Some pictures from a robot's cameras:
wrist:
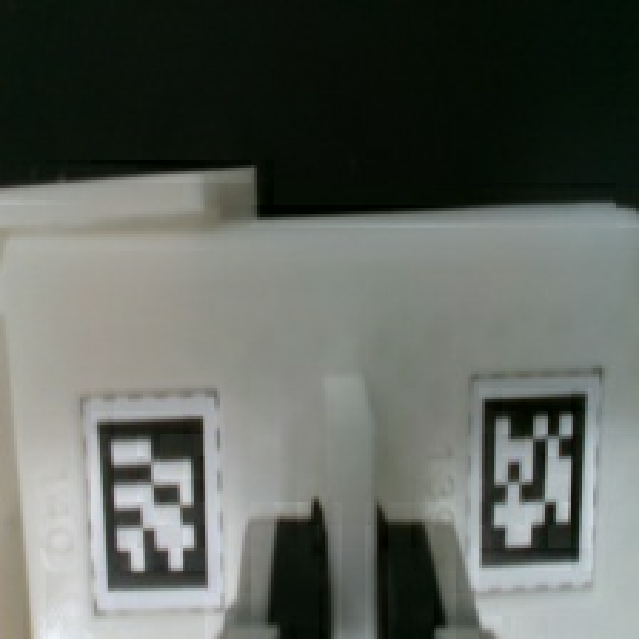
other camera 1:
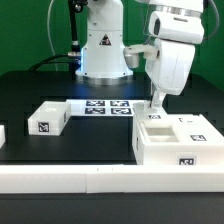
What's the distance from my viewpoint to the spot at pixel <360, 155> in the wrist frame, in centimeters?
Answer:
13.6 centimeters.
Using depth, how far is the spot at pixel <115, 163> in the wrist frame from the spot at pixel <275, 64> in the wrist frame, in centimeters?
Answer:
5.2 centimeters.
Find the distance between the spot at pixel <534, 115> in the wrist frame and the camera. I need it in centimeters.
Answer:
13.3 centimeters.
